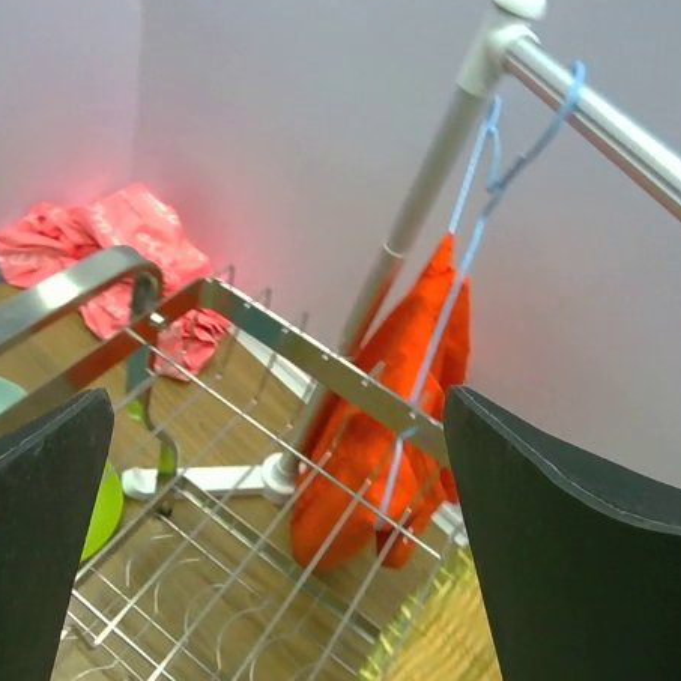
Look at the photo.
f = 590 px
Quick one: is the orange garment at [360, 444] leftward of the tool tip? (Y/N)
N
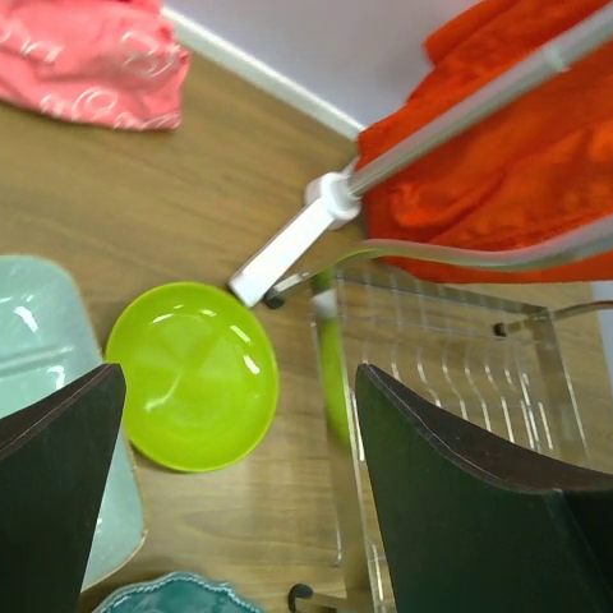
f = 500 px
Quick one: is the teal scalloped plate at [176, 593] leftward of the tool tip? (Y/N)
Y
